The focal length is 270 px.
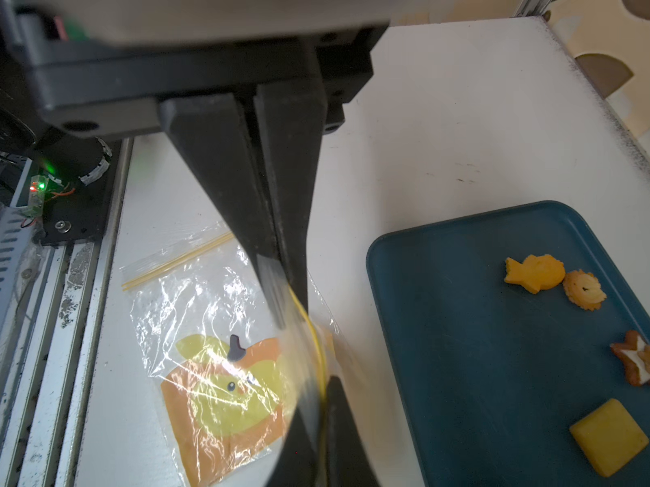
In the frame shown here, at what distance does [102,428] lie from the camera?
0.241 meters

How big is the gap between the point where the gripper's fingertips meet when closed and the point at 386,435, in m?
0.198

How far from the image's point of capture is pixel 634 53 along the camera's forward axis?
411 millimetres

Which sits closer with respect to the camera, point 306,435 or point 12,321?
point 306,435

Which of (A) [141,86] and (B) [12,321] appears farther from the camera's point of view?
(B) [12,321]

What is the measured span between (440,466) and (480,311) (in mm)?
138

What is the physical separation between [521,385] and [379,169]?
262 millimetres

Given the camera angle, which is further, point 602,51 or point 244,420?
point 602,51

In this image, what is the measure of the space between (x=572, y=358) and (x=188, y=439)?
369 mm

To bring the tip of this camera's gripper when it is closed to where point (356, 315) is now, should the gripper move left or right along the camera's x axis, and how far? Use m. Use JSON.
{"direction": "right", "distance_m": 0.035}

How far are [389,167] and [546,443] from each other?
0.991ft

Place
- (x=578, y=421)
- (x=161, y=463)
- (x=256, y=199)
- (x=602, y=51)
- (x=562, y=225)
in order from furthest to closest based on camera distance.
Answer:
1. (x=602, y=51)
2. (x=562, y=225)
3. (x=578, y=421)
4. (x=161, y=463)
5. (x=256, y=199)

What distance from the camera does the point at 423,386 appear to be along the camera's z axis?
0.858ft

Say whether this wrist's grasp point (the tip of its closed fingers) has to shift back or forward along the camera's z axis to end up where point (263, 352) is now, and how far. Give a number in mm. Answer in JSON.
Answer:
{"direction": "forward", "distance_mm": 174}

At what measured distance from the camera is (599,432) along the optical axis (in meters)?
0.248

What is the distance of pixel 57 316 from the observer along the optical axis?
27.4 centimetres

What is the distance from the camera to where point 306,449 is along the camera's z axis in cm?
6.6

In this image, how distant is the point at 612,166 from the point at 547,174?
9.8 cm

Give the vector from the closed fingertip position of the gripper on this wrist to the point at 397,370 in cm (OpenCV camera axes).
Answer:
(7.2, 6.4, 17.0)

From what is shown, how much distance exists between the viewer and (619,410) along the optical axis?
25.5 cm

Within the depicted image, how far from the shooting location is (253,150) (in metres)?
0.086

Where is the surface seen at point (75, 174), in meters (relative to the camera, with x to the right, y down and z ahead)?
(-0.293, -0.075, 0.309)

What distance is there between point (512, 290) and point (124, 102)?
352 millimetres

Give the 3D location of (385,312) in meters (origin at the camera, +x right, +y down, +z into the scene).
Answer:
(0.063, 0.066, 0.286)

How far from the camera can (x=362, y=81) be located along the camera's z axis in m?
0.099

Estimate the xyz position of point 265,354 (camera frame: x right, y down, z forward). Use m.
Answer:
(-0.059, 0.102, 0.270)

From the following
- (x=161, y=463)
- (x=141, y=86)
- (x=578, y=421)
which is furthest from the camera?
(x=578, y=421)
